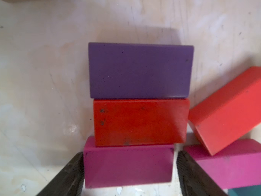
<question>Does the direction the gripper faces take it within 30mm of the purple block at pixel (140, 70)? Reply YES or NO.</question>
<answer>NO</answer>
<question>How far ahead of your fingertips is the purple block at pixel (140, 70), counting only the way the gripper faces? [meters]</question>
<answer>0.008m</answer>
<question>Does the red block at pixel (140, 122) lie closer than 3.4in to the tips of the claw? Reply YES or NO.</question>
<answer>YES</answer>
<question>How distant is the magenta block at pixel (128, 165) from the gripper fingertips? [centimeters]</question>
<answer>1.0cm</answer>
